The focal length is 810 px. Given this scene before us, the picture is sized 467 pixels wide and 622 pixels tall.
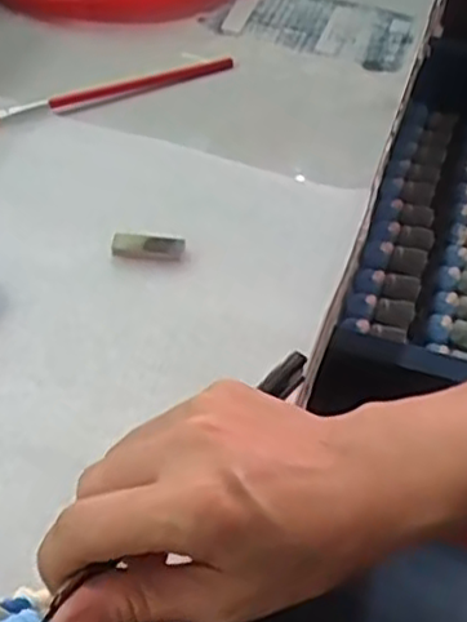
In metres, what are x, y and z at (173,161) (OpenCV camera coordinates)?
(-0.035, -0.087, 0.468)

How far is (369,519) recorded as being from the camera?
26.9 cm

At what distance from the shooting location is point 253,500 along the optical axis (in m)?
0.252

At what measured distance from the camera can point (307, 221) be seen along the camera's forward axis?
1.436 feet

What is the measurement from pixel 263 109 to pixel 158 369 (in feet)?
0.695

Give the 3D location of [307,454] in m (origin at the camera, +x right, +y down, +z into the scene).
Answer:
(0.025, 0.048, 0.274)

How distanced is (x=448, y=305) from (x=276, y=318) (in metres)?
0.331

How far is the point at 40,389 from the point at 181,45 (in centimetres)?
28.6

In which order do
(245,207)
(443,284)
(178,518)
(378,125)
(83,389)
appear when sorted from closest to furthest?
(178,518) → (83,389) → (245,207) → (378,125) → (443,284)

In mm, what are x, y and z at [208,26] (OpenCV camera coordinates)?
(-18, -202, 562)

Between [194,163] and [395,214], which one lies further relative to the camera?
[395,214]

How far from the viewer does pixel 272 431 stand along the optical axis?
27.6 centimetres

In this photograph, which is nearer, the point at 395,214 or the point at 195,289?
the point at 195,289

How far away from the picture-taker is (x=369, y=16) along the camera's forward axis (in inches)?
22.36

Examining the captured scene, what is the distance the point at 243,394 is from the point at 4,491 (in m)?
0.122

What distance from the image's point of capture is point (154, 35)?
56.5 cm

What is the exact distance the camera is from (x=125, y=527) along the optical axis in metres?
0.249

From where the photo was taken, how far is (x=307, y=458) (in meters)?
0.273

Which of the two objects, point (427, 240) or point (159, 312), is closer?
point (159, 312)

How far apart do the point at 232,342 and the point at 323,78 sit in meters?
0.227

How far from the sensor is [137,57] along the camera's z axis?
1.792 feet

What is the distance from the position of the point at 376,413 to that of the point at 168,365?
119 millimetres

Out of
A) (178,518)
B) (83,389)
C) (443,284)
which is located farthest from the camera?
(443,284)
